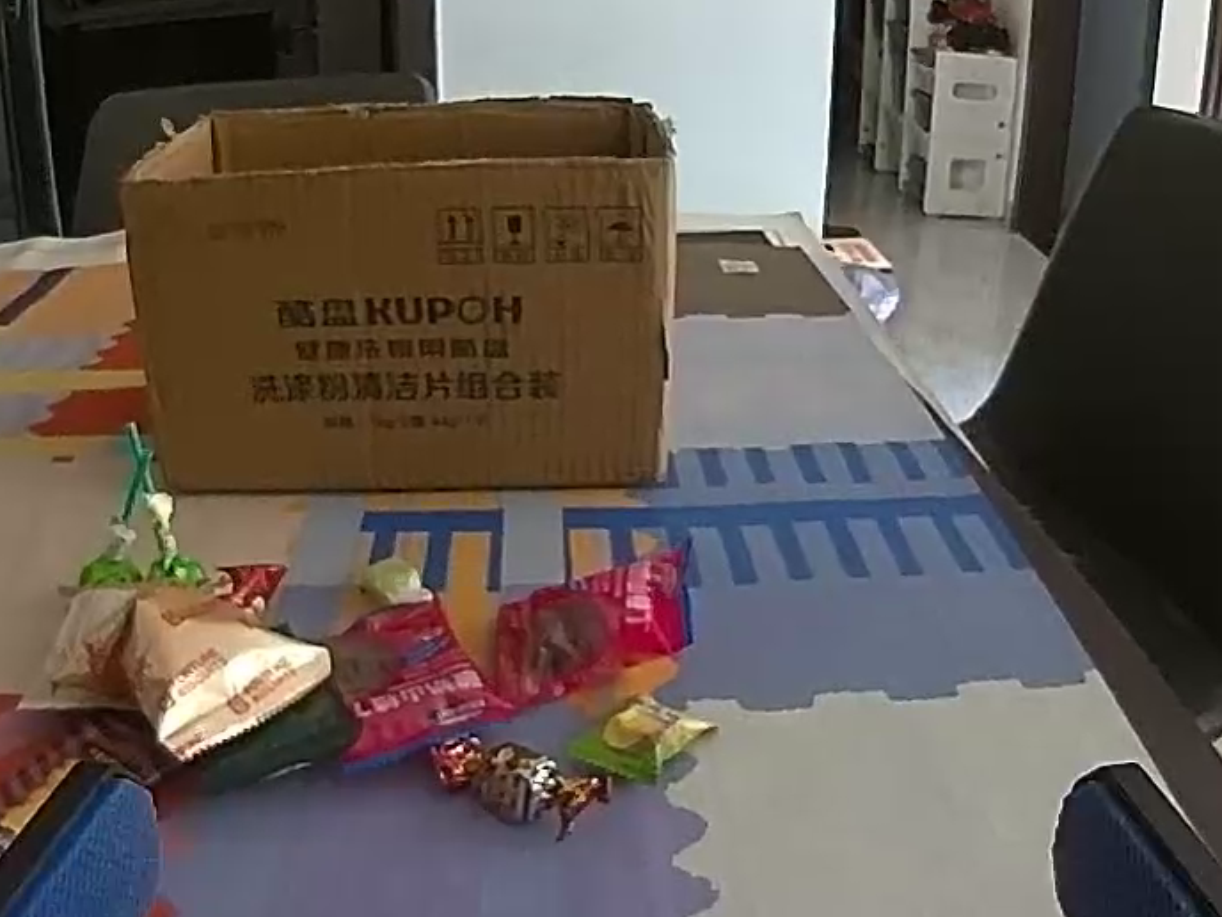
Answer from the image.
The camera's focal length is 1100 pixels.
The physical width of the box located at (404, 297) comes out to 23 centimeters.
